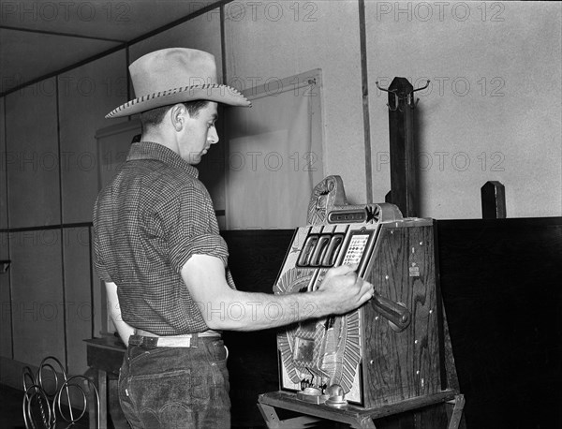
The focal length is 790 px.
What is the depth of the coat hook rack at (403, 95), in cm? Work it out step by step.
Edges: (378, 89), (429, 79)
Actual size ~ 16.9 cm
Size in pixels = sqrt((429 - 378)**2 + (89 - 79)**2) = 52 px
Depth = focal length * actual size / size in pixels = 790 * 16.9 / 52 = 256.7 cm
